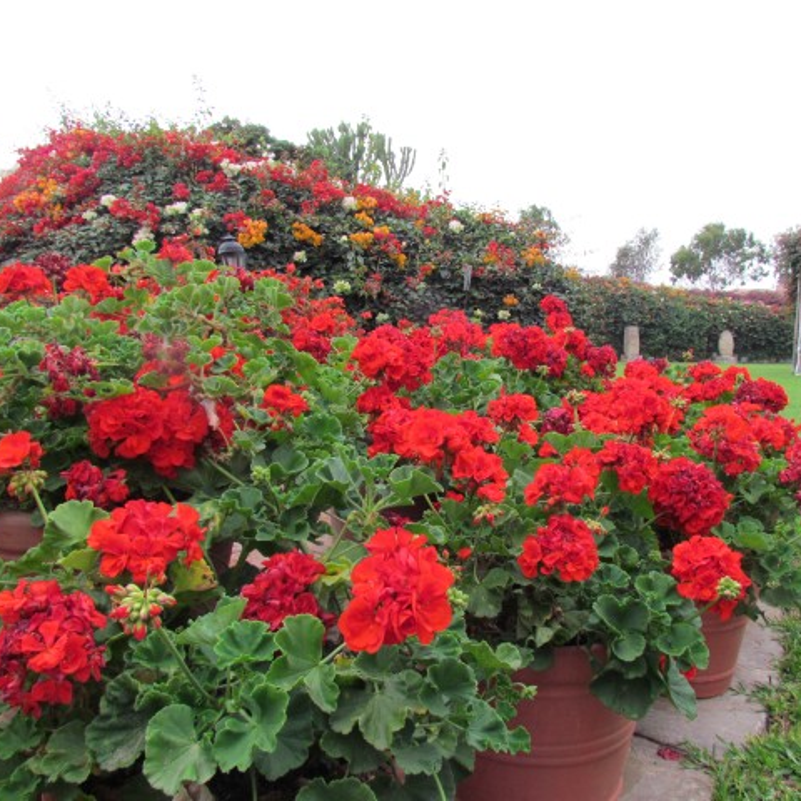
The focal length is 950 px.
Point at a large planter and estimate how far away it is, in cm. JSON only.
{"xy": [720, 654], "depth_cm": 244.9}
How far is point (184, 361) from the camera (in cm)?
203.7
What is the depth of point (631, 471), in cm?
213.1
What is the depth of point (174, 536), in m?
1.79
